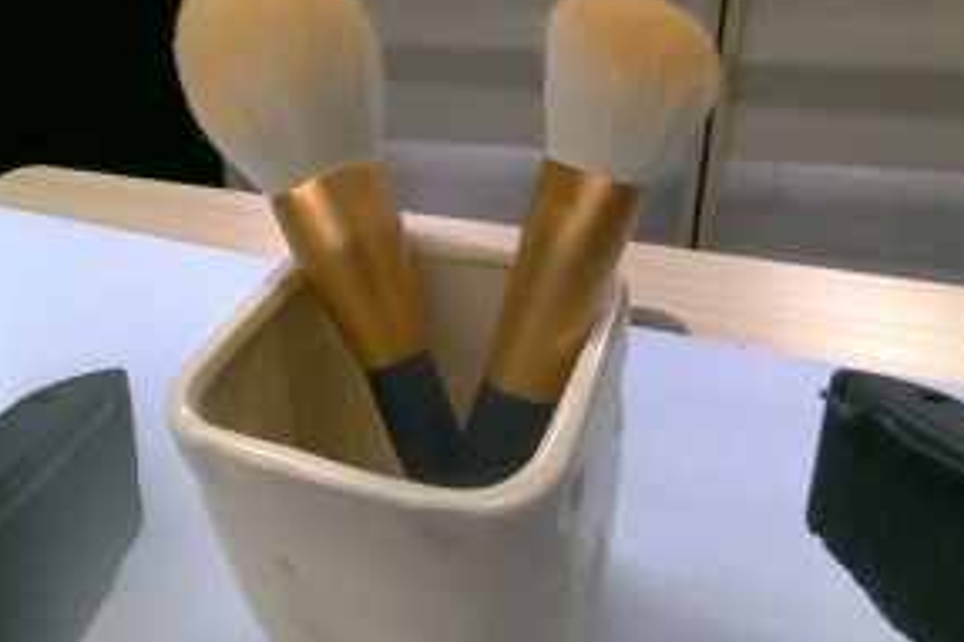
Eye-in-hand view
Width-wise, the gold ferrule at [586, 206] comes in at two centimetres.
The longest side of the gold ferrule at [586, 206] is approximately five centimetres.
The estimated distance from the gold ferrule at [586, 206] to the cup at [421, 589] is eight centimetres.
